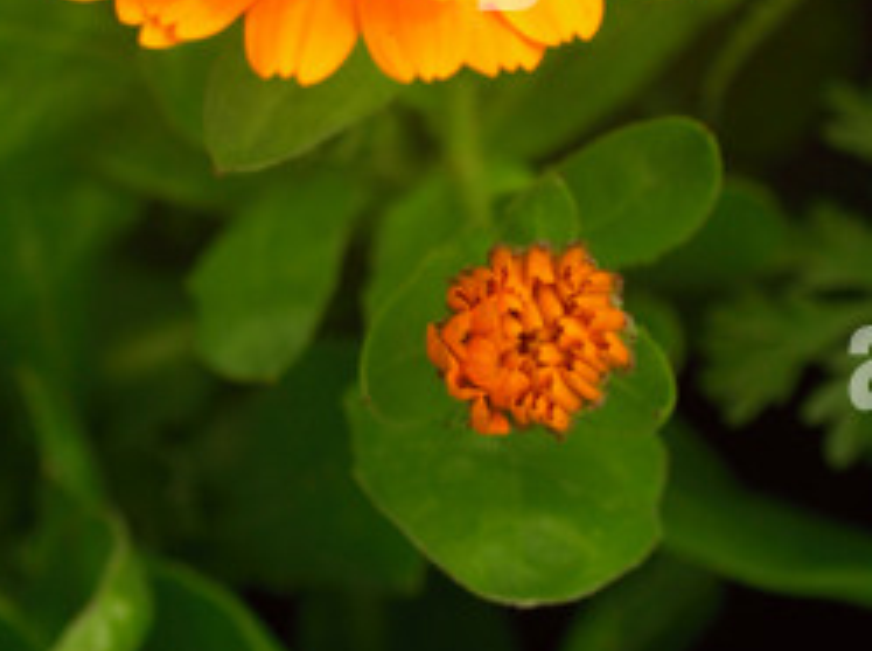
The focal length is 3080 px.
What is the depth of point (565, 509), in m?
0.245
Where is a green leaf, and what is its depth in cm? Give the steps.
Pixel: (513, 474)
Edges: (362, 365), (646, 554)
Size in pixels = sqrt((646 - 362)**2 + (554 - 365)**2) = 341 px
Actual size ~ 2.7 cm
Depth = focal length * actual size / size in pixels = 3080 * 2.7 / 341 = 24.4 cm
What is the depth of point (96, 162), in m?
0.308
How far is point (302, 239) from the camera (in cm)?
27.8
